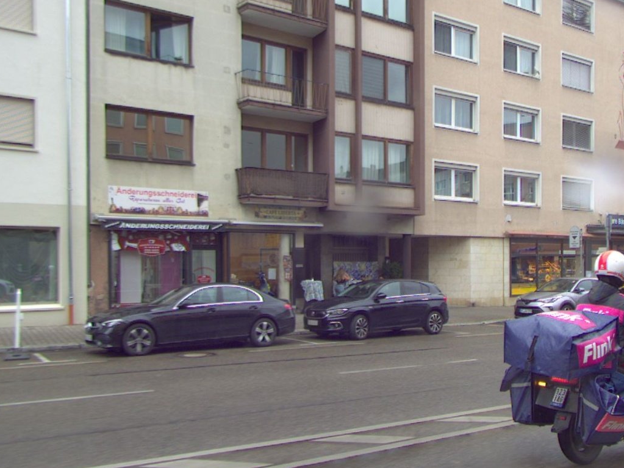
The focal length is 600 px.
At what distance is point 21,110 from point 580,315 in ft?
51.9

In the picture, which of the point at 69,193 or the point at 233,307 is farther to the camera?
the point at 69,193

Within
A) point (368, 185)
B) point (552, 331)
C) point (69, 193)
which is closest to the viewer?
point (552, 331)

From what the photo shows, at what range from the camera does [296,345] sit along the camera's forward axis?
1278 cm

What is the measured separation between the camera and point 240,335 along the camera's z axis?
14499mm

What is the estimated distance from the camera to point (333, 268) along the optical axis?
2341 centimetres

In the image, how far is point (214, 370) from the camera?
9.41m

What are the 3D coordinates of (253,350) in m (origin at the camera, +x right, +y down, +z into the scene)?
(-1.19, 2.28, 12.17)

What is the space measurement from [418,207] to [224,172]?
300 inches

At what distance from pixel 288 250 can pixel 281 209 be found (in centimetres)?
137

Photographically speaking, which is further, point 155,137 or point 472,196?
point 472,196

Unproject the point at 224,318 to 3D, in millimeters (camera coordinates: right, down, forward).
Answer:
(-1918, 1793, 13144)

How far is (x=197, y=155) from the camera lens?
1881 cm

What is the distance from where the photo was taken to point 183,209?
18.5m

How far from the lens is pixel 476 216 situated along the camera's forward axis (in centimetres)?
2518

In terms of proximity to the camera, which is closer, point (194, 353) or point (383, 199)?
point (194, 353)

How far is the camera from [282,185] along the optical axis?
774 inches

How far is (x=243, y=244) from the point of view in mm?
25379

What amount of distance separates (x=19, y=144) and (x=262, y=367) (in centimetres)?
1047

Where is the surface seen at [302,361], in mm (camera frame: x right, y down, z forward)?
(-171, 2125, 10322)

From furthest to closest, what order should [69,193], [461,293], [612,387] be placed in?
[461,293] > [69,193] > [612,387]

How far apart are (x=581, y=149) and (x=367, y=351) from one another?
2218cm

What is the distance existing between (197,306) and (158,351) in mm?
1474
